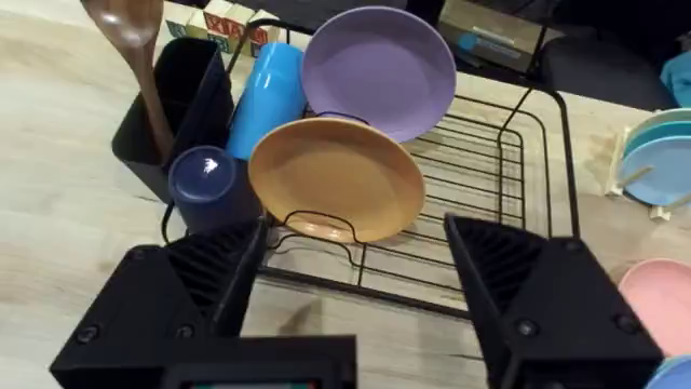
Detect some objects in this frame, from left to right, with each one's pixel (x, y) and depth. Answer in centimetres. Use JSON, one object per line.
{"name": "wooden spoon", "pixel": [132, 27], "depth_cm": 34.7}
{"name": "black utensil holder", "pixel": [192, 83], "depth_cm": 45.6}
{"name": "wooden letter block", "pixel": [195, 27], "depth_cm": 54.7}
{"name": "dark blue cup", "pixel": [209, 189], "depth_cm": 30.0}
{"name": "wooden letter block", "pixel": [221, 40], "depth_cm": 55.4}
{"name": "wooden letter block", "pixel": [260, 36], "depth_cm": 54.2}
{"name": "bright blue cup", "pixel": [273, 96], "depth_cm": 43.9}
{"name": "orange plate", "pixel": [350, 171], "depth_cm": 39.5}
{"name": "purple plate", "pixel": [385, 67], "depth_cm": 45.3}
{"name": "black wire dish rack", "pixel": [484, 160], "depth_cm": 54.8}
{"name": "cardboard box", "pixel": [489, 35], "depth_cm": 178.3}
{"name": "light blue plate", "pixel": [632, 144], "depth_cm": 51.4}
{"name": "pink plate", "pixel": [659, 290], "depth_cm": 48.3}
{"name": "light blue plate", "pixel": [669, 158], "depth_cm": 48.6}

